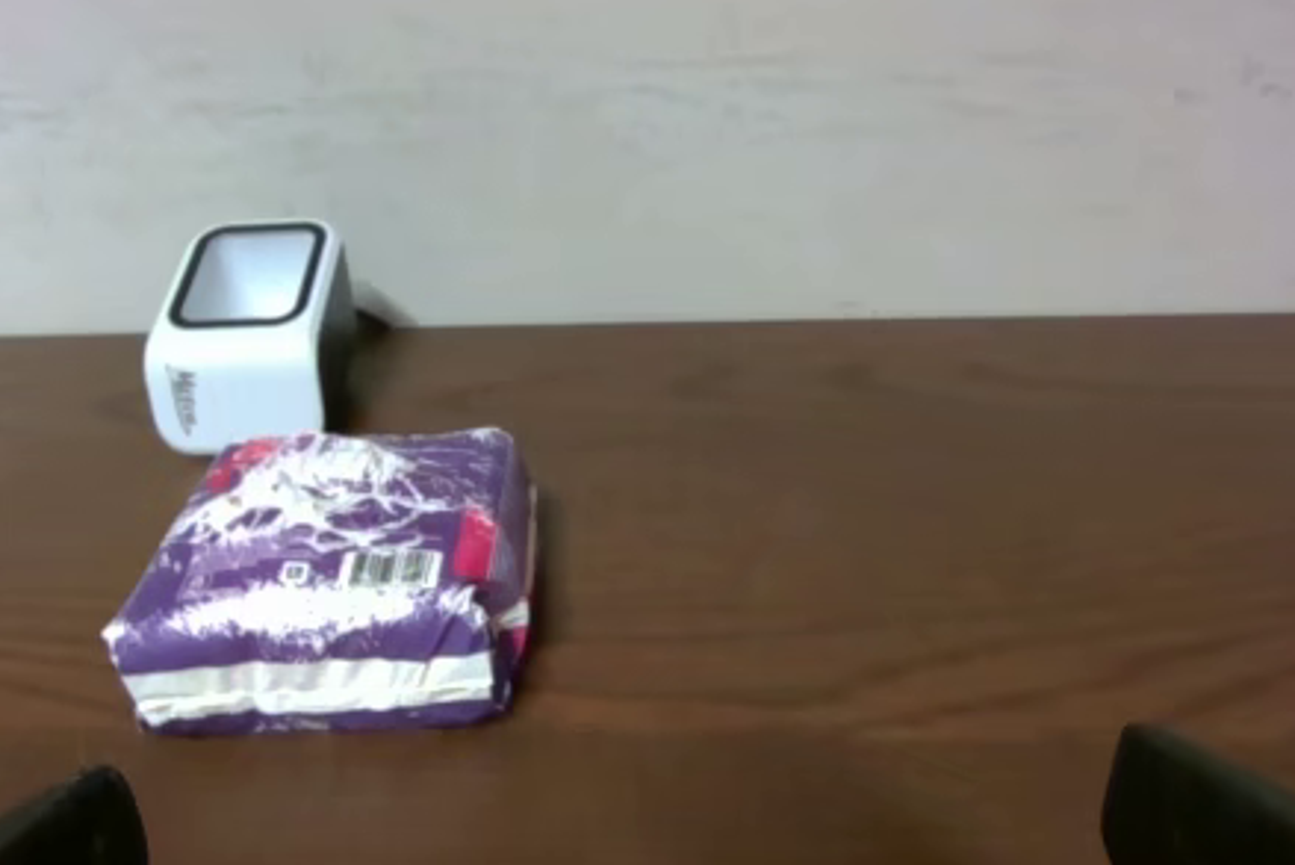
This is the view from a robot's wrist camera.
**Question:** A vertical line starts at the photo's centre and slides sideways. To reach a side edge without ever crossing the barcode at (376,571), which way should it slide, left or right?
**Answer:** right

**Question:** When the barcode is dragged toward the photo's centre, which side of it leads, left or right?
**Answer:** right

